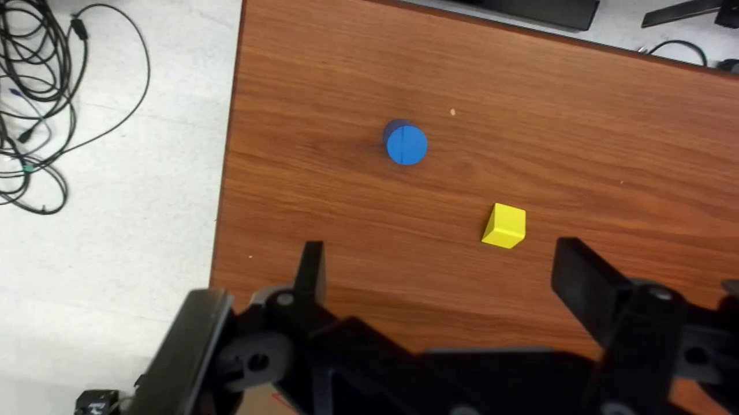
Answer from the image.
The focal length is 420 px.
**What's the depth to the blue cylindrical block at 406,143? Don't guess: give "N/A" if it isn't shown.**
Around 0.316 m

**Looking at this photo, what's the depth of the surface at 127,51?**
Around 1.152 m

**Point to the yellow wedge, then give the depth in metres. Don't guess: give "N/A" if it isn't shown.**
506,225, 0.387 m

**What's the 3D distance the surface at 712,85 to the surface at 497,321?**
Around 0.287 m

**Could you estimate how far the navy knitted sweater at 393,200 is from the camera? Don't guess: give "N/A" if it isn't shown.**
N/A

